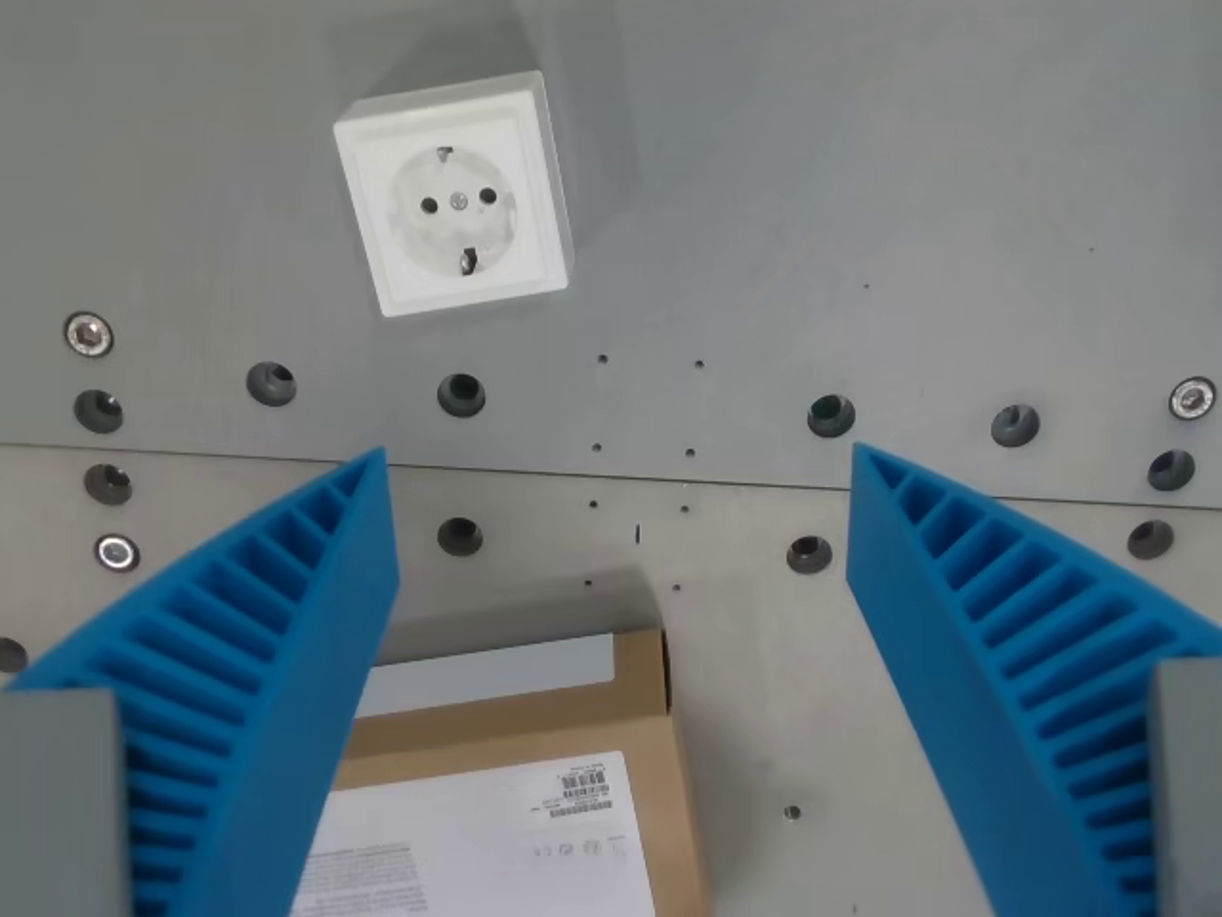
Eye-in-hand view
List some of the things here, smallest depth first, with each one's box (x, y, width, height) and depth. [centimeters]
- white power socket: [334, 73, 239, 244]; 36.7 cm
- cardboard box: [294, 630, 416, 287]; 43.3 cm

